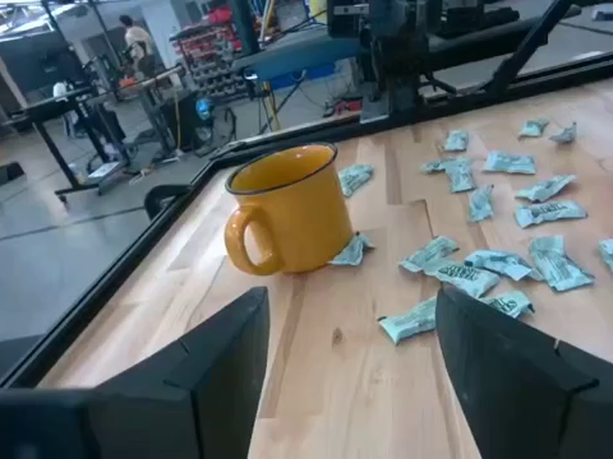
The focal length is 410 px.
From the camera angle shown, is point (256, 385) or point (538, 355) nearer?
point (538, 355)

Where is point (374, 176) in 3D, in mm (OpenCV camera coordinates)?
(70, -54, 423)

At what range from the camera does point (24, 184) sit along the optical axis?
3.62m

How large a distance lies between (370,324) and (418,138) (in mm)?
299

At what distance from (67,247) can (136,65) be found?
5.052 feet

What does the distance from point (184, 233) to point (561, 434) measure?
0.42 metres

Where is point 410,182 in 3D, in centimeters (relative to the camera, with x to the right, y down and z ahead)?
(9.8, -4.4, 38.6)

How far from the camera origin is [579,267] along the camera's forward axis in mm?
239

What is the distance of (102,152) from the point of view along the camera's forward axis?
10.459ft

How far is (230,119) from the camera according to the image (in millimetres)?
2974

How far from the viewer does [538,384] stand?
6.4cm

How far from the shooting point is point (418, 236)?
0.31m

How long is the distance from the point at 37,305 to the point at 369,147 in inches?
75.04

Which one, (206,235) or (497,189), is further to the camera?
(206,235)

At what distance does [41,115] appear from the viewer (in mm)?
2993

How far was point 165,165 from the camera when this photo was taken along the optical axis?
3034 mm

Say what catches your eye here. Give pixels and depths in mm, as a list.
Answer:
- translucent yellow-amber mug (286, 209): 331 mm

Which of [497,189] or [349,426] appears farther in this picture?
[497,189]
